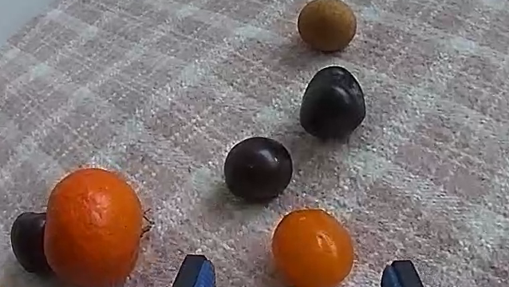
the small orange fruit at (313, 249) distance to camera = 14.0 centimeters.
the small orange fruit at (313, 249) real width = 2.6 centimeters.
